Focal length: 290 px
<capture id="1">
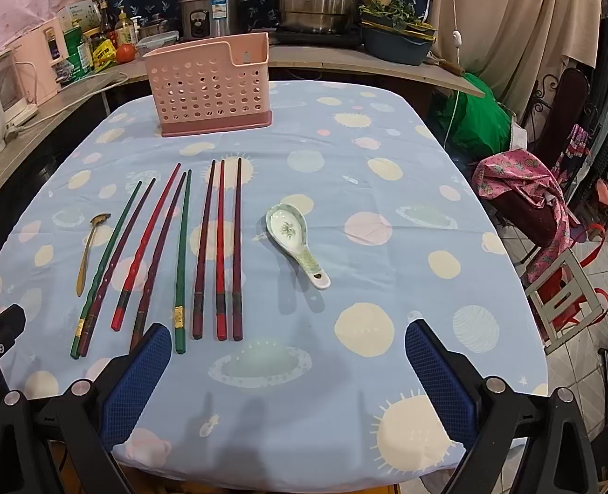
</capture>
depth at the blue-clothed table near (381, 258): 0.26 meters.
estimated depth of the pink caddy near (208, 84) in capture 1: 0.35 meters.
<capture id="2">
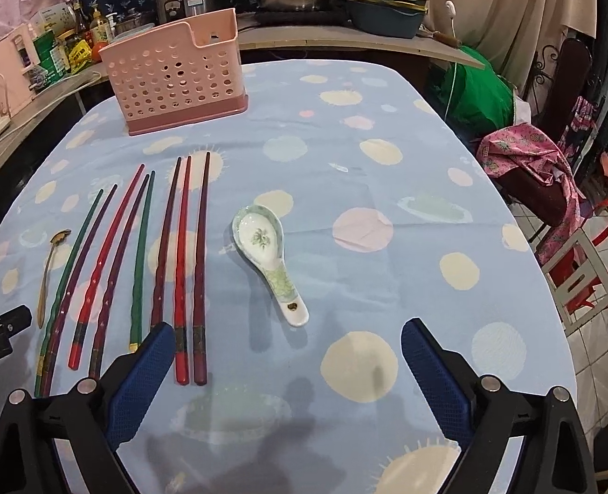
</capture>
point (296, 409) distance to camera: 0.15 meters.
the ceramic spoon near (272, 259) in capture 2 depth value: 0.21 meters.
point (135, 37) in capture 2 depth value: 0.24 meters.
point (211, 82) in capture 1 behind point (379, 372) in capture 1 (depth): 0.16 meters.
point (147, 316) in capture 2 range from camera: 0.18 meters.
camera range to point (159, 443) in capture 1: 0.15 meters.
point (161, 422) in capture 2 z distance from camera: 0.14 meters.
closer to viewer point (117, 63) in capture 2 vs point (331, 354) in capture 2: Point (331, 354) in capture 2.
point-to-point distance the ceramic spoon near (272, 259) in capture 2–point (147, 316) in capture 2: 0.10 meters.
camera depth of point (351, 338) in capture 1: 0.21 meters.
